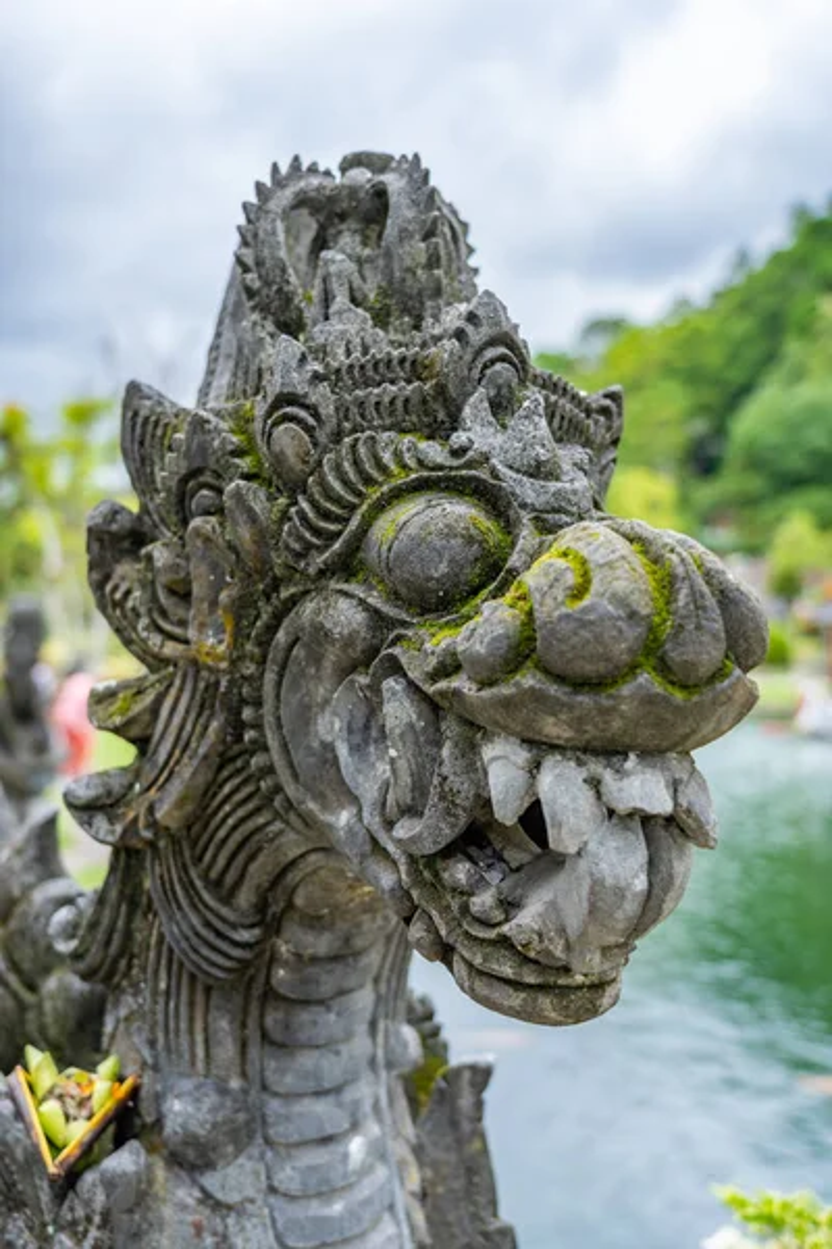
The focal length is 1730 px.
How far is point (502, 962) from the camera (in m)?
1.170
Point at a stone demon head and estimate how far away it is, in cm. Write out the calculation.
Location: (408, 617)
Opposite edges: (258, 186), (558, 1023)
Apparent span = √((558 - 258)² + (1023 - 186)²) = 889 px
Physical span ≈ 65.0 cm
Distance from the camera = focal length · physical span / apparent span = 1730 · 65.0 / 889 = 126.5 cm
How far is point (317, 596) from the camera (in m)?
1.295
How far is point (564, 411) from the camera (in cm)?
135.5
